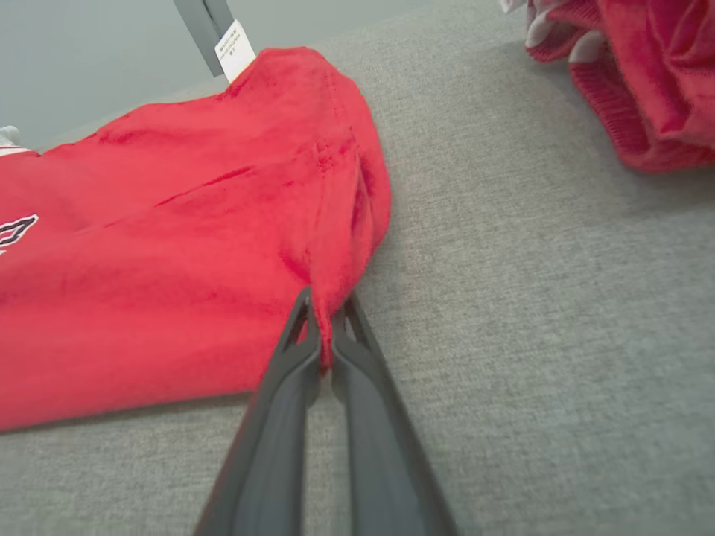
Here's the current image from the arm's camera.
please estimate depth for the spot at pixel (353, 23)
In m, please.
0.580
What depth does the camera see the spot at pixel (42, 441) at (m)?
0.123
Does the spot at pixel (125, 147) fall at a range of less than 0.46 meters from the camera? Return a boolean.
True
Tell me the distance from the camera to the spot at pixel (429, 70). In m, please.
0.217
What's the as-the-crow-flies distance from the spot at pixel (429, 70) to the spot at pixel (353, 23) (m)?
0.459
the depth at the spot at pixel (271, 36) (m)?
0.580
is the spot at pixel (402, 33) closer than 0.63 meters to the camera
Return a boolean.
True
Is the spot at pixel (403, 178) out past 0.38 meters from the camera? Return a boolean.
False
